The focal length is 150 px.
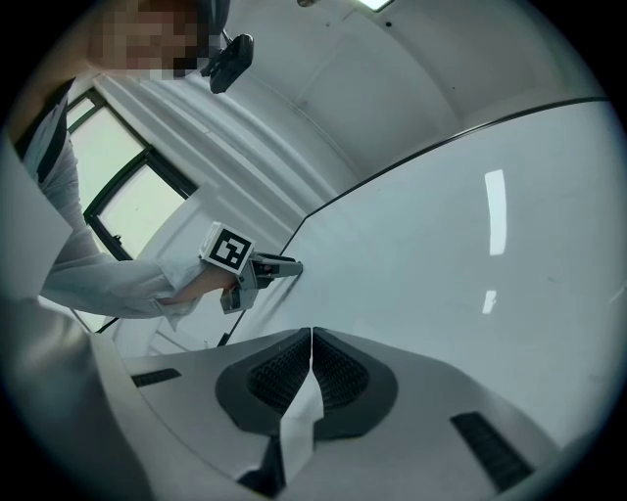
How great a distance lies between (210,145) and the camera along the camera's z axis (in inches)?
36.19

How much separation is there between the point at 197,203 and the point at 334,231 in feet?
3.62

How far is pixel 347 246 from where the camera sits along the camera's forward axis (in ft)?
0.86

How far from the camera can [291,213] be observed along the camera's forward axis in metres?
1.23

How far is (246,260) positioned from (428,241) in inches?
10.08

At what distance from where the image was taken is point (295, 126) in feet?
4.50

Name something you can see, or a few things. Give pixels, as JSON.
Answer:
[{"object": "board", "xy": [471, 274]}, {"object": "window", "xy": [118, 186]}]

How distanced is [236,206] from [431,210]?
1218mm

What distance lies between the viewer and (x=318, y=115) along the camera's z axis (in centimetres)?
150.2

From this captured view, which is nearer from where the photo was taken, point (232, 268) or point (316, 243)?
point (232, 268)

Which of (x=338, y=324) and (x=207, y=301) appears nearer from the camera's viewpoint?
(x=338, y=324)

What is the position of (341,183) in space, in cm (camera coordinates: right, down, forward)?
(32.4, -78.4, 158.7)

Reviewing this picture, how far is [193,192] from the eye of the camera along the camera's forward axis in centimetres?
105.9

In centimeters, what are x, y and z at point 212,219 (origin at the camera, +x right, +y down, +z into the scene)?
(-73.8, -23.8, 95.3)

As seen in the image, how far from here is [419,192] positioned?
0.647 ft

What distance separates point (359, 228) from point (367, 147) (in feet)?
6.43

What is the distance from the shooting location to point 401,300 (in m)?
0.13

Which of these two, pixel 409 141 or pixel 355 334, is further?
pixel 409 141
